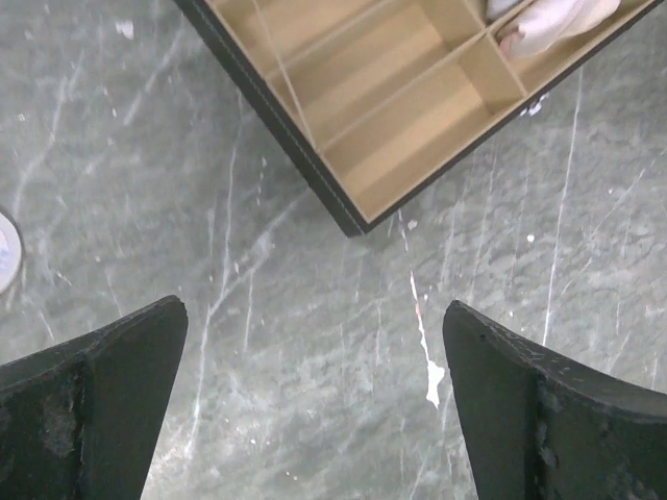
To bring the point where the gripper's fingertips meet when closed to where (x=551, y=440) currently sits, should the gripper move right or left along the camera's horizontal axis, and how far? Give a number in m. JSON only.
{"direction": "right", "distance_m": 0.044}

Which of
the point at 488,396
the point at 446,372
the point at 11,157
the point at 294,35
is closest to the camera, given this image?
the point at 488,396

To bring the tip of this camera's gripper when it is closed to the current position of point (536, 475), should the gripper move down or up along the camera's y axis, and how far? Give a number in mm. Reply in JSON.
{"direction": "down", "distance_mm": 23}

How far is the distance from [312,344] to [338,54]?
22.7cm

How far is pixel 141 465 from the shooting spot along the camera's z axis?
0.375ft

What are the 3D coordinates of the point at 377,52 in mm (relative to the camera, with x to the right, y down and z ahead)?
(36, -159, 363)

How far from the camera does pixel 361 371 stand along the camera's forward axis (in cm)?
35.6

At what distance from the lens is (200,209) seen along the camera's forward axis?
33.1cm

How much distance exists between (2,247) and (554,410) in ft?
1.12

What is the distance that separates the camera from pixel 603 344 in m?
0.41

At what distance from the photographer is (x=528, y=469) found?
3.32 inches

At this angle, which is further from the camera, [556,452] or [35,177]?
[35,177]

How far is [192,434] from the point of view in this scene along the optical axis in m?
0.33

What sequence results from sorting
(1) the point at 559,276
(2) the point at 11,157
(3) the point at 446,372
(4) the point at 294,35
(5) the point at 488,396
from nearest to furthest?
(5) the point at 488,396
(2) the point at 11,157
(4) the point at 294,35
(3) the point at 446,372
(1) the point at 559,276

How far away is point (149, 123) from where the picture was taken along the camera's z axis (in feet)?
1.06

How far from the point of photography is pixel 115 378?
10.0 cm

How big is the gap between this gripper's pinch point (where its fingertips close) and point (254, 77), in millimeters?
208

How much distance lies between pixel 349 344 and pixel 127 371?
10.22 inches

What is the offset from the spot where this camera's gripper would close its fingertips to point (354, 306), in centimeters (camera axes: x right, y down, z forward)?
(2.4, 2.6, 20.7)

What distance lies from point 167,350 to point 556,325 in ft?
1.20

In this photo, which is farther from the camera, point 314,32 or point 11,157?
point 314,32

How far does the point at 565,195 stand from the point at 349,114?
211 mm

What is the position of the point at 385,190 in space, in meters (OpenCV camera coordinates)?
(0.041, -0.047, 0.355)

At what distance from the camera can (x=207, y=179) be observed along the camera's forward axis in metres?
0.33

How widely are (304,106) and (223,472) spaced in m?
0.28

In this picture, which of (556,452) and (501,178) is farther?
(501,178)

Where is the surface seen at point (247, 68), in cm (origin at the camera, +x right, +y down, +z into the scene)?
(-5.8, -12.2, 30.0)
